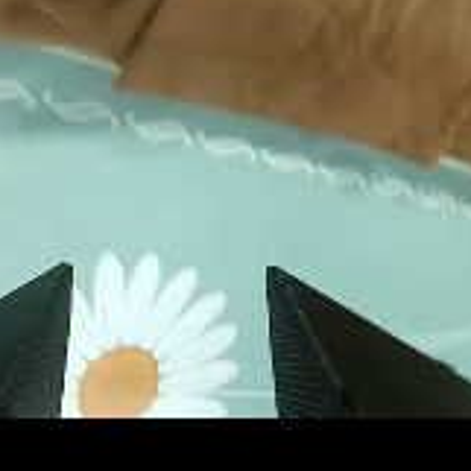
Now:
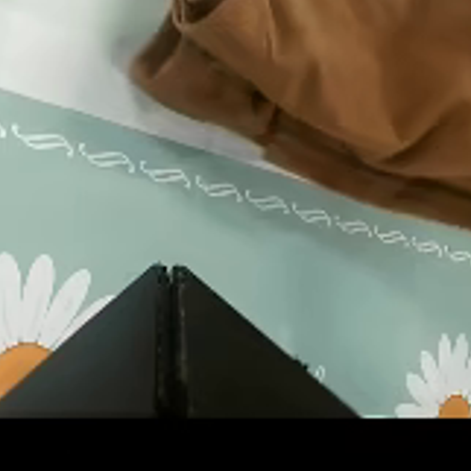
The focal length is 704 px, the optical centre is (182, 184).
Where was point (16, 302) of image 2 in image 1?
[117, 304]
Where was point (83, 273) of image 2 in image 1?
[189, 272]
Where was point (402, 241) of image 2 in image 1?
out of view
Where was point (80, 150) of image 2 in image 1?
[196, 133]
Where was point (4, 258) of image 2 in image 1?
[107, 258]
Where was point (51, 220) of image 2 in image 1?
[159, 214]
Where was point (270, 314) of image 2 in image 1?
[377, 304]
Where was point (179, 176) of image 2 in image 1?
[301, 159]
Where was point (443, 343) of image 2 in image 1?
out of view
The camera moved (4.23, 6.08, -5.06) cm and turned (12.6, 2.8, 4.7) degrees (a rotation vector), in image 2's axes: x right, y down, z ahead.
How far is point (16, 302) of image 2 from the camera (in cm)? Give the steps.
In image 1: (117, 304)
Lens distortion: small
With the camera's turn undone = (117, 304) rotated by (-12.6, -2.8, -4.7) degrees = (94, 480)
Disparity in y = 480 - 302 = 178 px
Pixels from centre = 480 - 184 = 296 px
Depth = (focal length * move down - pixels from centre * move ahead) / disparity = (704 * 6.08 - 296 * (-5.06)) / 178 = (4280.32 - (-1497.76)) / 178 = 5778.08 / 178 = 32.5 cm
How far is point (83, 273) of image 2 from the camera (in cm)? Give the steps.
In image 1: (189, 272)
Lens distortion: small
With the camera's turn undone = (189, 272) rotated by (-12.6, -2.8, -4.7) degrees = (168, 437)
Disparity in y = 437 - 273 = 164 px
Pixels from centre = 437 - 184 = 253 px
Depth = (focal length * move down - pixels from centre * move ahead) / disparity = (704 * 6.08 - 253 * (-5.06)) / 164 = (4280.32 - (-1280.18)) / 164 = 5560.5 / 164 = 33.9 cm
